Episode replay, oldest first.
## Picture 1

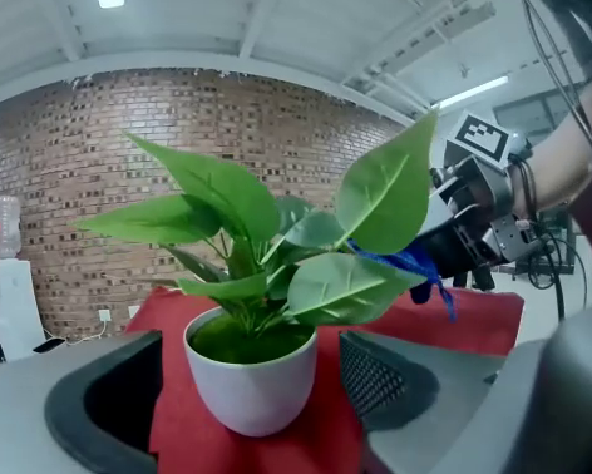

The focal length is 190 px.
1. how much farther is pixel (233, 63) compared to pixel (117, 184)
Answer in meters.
about 0.54 m
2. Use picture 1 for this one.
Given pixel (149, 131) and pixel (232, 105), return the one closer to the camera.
pixel (149, 131)
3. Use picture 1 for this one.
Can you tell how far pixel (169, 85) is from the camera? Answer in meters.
about 1.31 m
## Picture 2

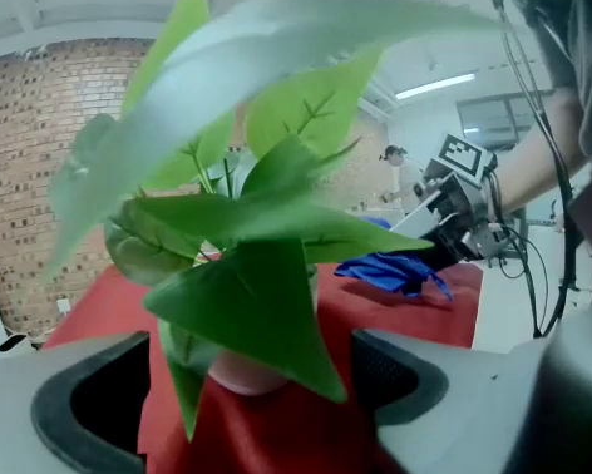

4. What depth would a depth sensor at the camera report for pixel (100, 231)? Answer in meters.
about 0.95 m
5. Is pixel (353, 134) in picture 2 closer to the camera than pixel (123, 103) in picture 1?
no
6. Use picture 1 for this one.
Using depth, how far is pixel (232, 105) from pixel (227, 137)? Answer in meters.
about 0.39 m
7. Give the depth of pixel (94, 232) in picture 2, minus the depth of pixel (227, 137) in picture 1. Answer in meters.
-0.68 m
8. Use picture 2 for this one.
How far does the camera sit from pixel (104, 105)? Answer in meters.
about 0.86 m
